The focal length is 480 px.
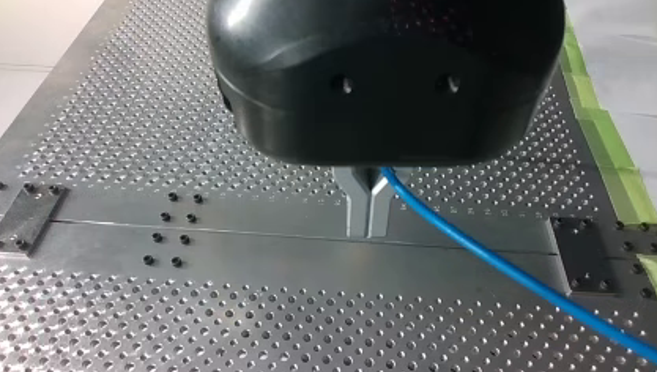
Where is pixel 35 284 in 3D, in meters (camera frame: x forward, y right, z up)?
(0.495, -0.302, -0.102)

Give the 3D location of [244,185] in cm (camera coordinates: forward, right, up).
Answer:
(59.3, -10.3, 0.1)

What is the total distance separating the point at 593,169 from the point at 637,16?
0.48 metres

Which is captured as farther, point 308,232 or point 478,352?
point 308,232

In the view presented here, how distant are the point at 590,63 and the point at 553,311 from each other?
49.0 centimetres

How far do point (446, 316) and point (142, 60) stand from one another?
0.60m

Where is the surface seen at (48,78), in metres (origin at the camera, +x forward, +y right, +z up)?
(0.730, -0.421, 0.162)

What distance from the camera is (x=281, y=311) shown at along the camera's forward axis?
478 millimetres

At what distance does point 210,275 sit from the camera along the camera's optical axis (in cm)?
50.5

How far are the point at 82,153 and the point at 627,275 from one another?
26.14 inches

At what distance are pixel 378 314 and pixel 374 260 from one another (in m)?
0.06

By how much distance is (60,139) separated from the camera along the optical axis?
2.105ft

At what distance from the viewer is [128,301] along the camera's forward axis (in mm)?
482

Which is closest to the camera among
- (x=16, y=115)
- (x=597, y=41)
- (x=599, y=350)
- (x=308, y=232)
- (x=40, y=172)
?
(x=599, y=350)

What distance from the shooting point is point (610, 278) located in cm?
50.6

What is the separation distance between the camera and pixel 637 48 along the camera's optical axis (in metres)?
0.83

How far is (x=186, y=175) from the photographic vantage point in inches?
23.68

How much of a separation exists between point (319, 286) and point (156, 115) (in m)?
0.36

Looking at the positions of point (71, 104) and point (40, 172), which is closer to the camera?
point (40, 172)

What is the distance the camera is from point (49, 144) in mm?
635

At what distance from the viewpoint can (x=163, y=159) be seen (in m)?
0.62

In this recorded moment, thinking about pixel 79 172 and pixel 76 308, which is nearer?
pixel 76 308

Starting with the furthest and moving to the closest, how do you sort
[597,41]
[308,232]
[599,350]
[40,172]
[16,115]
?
[597,41] > [16,115] > [40,172] > [308,232] > [599,350]
